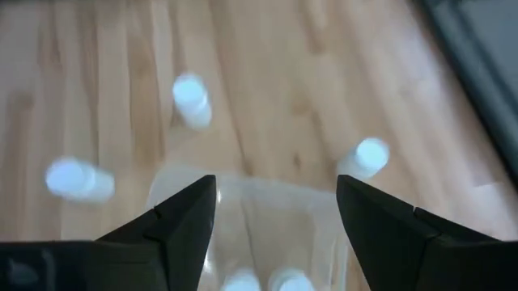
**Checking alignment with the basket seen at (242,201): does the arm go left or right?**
Left

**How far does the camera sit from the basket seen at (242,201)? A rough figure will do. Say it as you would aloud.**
Thirty-four centimetres

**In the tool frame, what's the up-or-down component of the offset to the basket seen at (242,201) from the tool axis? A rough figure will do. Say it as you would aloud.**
Down: thirteen centimetres

